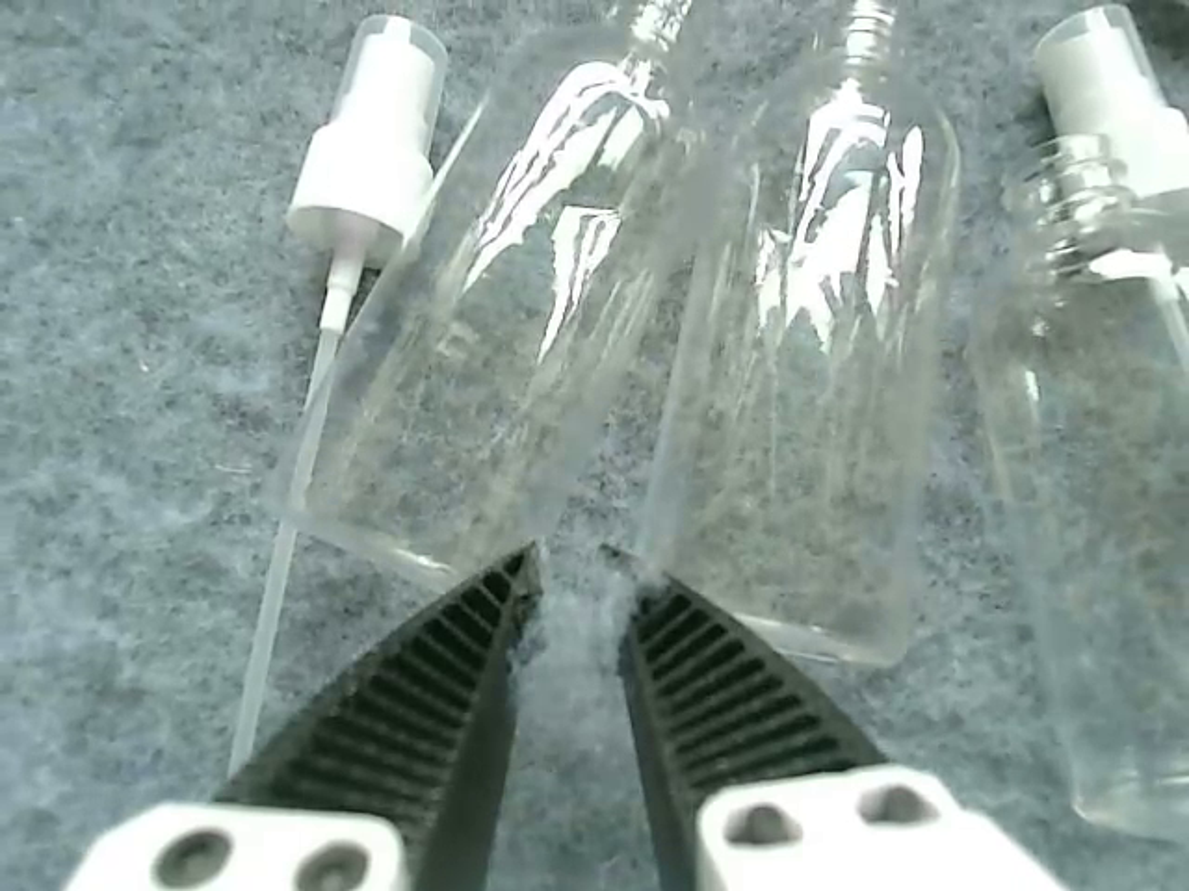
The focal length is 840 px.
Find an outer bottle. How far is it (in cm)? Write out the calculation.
Location: (1080, 353)
Edge pixels: (1080, 136), (1080, 812)
Apparent size = 812 - 136 = 676 px
True size ≈ 11.6 cm
Depth = focal length · true size / apparent size = 840 · 11.6 / 676 = 14.4 cm
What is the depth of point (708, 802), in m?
0.081
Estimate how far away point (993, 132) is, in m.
0.169
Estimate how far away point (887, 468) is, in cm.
15.3
